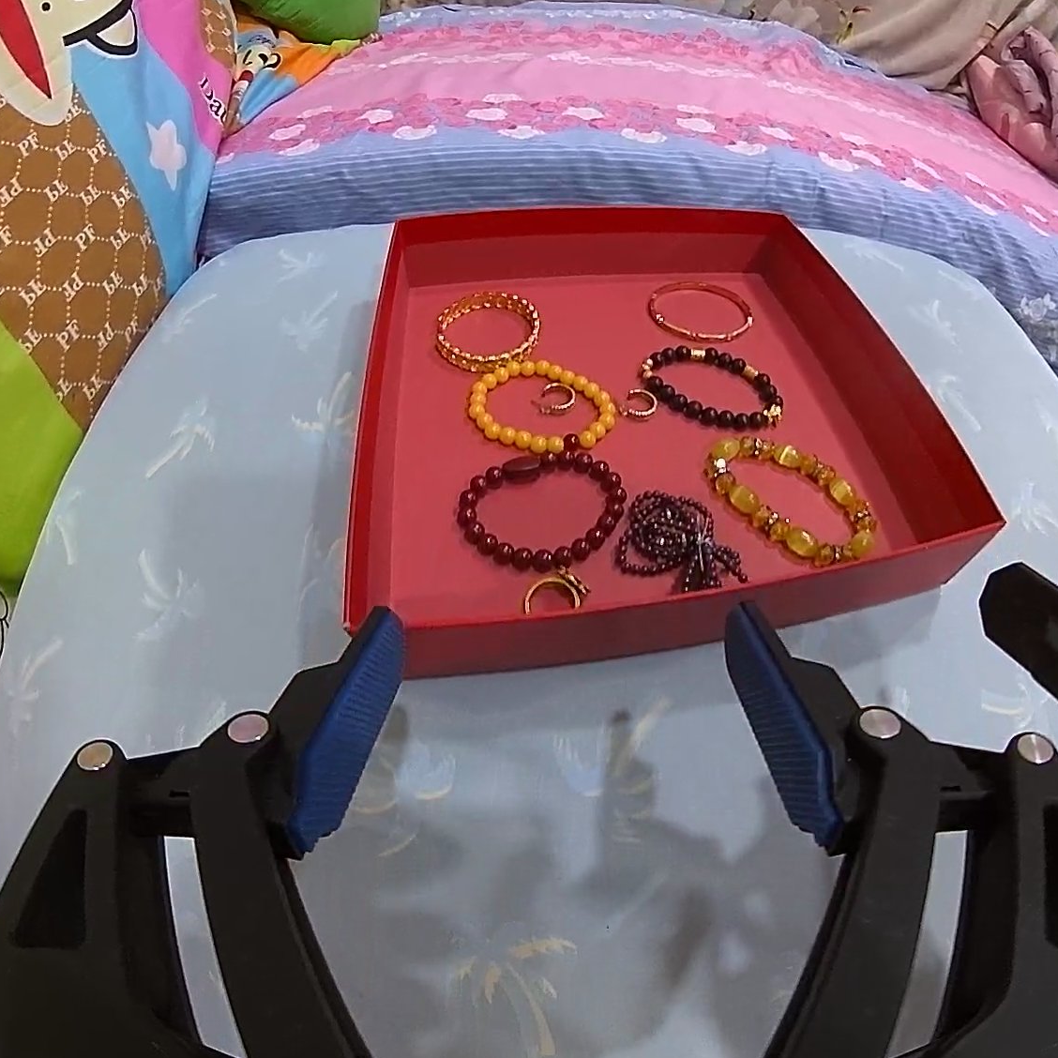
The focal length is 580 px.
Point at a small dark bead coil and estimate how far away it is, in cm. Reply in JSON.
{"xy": [666, 531], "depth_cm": 22.4}
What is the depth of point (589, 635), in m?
0.172
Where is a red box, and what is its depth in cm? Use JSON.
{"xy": [859, 409], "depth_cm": 27.3}
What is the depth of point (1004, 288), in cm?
44.7
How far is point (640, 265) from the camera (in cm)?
34.6
